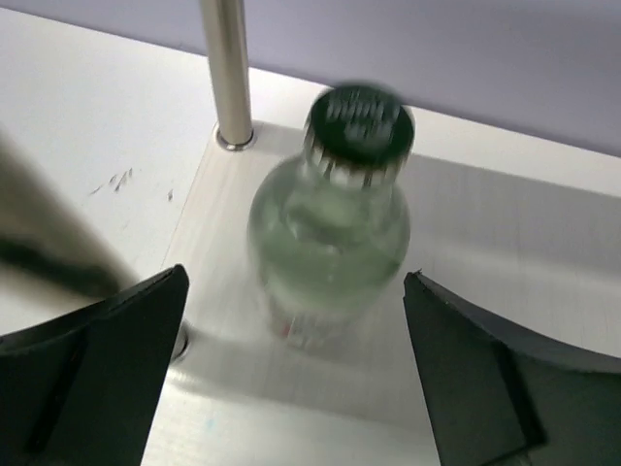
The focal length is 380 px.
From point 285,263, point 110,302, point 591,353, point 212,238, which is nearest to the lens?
point 591,353

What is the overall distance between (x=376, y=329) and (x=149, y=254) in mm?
196

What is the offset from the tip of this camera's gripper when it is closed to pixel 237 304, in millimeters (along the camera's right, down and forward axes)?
(-39, 25, 89)

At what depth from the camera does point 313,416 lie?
219mm

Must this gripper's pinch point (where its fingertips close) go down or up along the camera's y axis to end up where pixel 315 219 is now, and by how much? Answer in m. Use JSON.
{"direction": "up", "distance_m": 0.022}

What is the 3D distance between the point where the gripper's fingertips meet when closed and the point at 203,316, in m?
0.107

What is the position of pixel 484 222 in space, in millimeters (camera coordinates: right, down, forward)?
(131, -9, 281)

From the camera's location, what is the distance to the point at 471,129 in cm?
40.4

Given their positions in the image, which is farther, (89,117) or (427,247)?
(89,117)

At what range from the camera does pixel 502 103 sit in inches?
15.11

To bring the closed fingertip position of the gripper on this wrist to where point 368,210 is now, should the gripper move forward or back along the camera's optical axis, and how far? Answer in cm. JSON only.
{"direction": "back", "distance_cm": 3.4}

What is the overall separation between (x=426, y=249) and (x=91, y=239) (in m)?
0.270

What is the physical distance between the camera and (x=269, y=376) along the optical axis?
8.76 inches

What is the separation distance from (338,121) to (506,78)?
34.4 centimetres

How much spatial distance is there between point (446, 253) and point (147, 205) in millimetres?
253

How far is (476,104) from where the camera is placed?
0.392m

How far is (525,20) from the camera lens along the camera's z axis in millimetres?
312

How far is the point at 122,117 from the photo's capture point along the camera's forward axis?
1.223 ft

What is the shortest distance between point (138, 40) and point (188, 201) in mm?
269

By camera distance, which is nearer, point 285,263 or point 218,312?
point 285,263

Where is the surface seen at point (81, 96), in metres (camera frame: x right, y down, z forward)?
(-0.230, -0.140, 0.379)

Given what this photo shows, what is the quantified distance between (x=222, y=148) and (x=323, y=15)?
17.0 centimetres

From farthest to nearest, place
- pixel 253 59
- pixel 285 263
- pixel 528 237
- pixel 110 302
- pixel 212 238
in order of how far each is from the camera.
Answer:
pixel 253 59 > pixel 528 237 > pixel 212 238 > pixel 285 263 > pixel 110 302

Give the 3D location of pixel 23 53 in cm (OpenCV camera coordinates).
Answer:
(-30.1, -19.1, 39.6)

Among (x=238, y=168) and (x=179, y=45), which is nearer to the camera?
(x=238, y=168)

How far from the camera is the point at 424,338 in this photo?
0.124 meters

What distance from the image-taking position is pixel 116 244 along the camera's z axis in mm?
317
